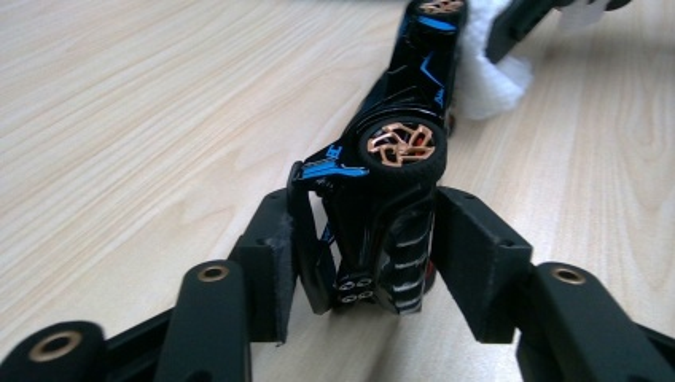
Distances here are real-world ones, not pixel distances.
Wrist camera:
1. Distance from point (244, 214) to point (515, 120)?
16.0 centimetres.
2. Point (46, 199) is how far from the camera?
15.4 centimetres.
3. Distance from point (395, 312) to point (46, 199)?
16.2 centimetres.
